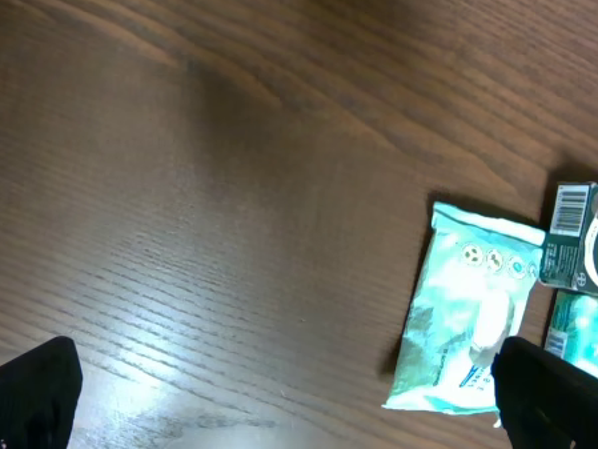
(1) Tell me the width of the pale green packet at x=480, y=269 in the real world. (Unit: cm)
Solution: About 5.9 centimeters.
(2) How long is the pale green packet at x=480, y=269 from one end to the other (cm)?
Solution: 11.7 centimeters end to end.
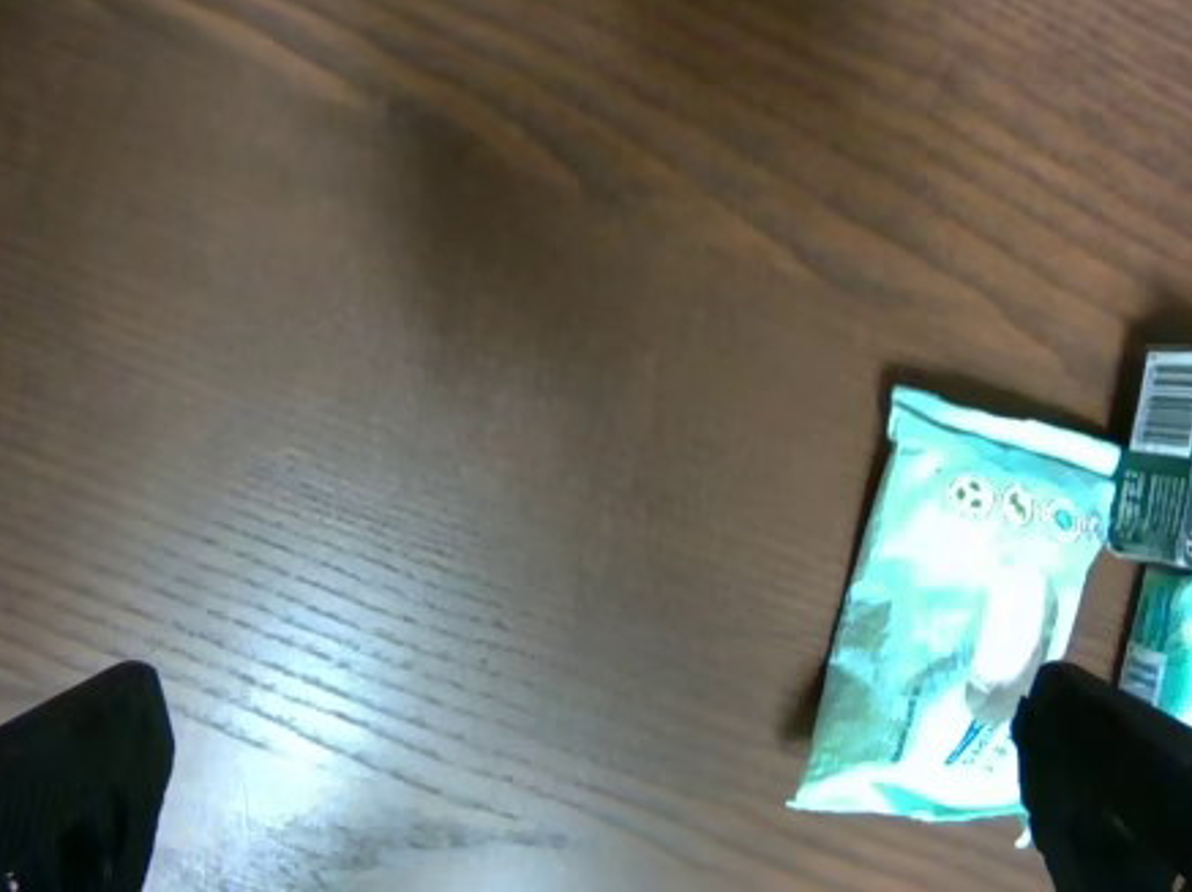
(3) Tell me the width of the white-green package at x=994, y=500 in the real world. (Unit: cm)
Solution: About 6.2 centimeters.
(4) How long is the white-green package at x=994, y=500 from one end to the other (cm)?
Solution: 11.6 centimeters end to end.
